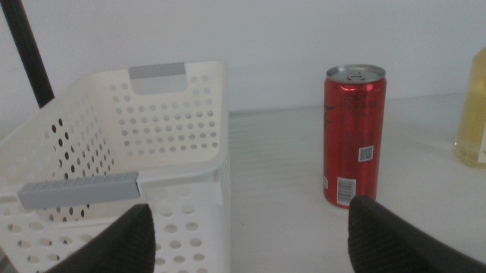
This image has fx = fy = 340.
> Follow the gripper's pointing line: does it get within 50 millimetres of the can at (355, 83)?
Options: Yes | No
No
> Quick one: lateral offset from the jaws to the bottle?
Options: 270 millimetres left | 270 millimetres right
270 millimetres right
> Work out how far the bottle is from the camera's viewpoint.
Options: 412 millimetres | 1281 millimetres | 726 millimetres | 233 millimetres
412 millimetres
